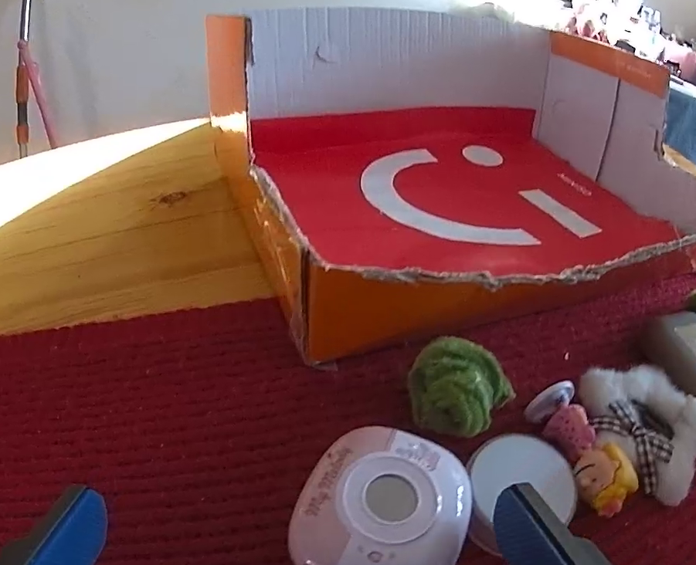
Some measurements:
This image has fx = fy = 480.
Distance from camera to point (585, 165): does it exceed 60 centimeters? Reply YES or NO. NO.
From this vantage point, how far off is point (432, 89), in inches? 16.8 inches.
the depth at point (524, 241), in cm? 31.3 centimeters.
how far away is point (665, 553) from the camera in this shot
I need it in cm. 12.8 centimeters.
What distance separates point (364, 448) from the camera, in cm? 13.9 centimeters.
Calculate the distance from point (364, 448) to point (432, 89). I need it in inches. 15.0 inches.
